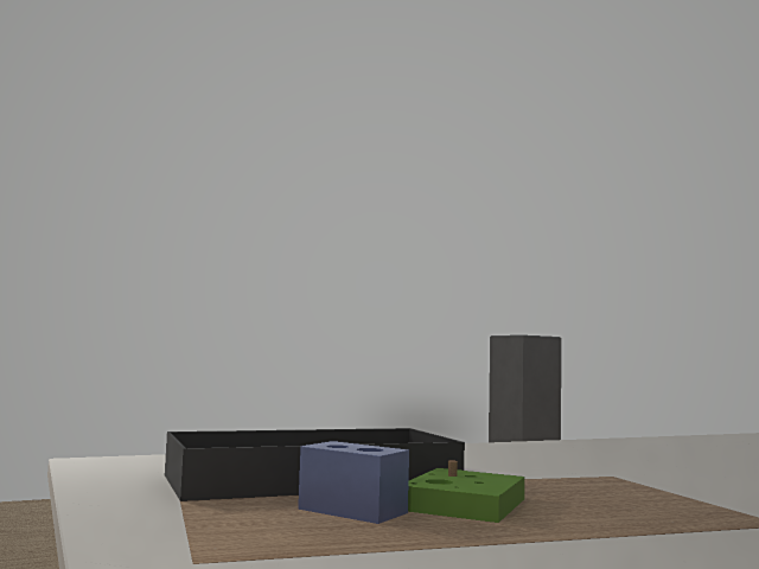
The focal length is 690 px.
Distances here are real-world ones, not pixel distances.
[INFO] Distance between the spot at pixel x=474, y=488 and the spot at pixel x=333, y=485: 17 centimetres
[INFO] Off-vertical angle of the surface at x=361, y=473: 0 deg
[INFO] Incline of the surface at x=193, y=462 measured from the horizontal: 90 deg
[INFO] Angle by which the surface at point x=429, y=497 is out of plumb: 0 deg
